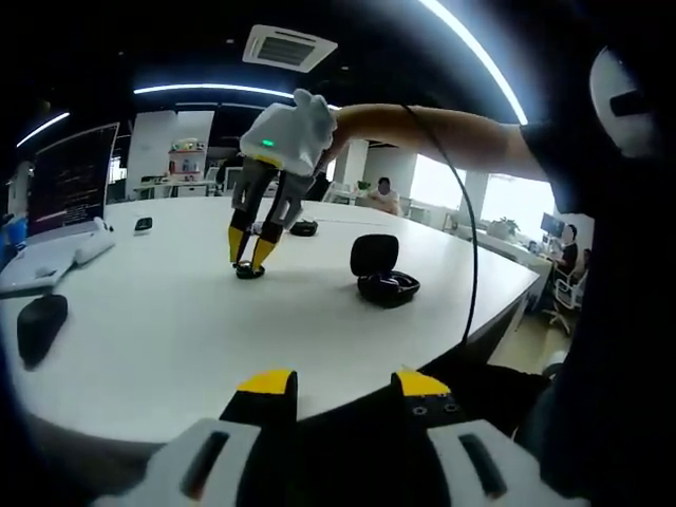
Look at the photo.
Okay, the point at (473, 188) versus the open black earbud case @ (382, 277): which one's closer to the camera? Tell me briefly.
The open black earbud case @ (382, 277) is nearer.

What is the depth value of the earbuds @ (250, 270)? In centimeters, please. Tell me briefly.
I'd estimate 25.4 cm.

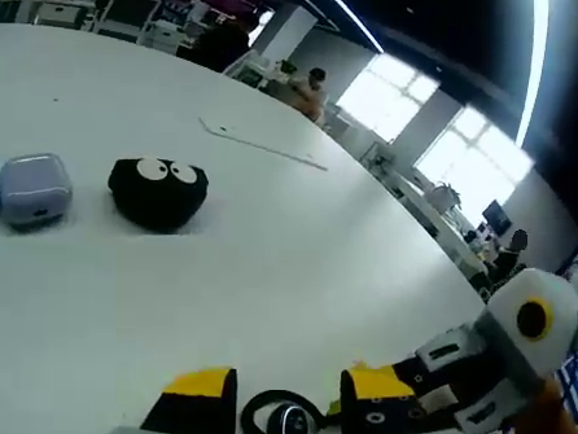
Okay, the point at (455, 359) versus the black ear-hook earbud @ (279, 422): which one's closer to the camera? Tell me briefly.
The black ear-hook earbud @ (279, 422) is nearer.

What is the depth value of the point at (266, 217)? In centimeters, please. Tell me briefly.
I'd estimate 26.8 cm.

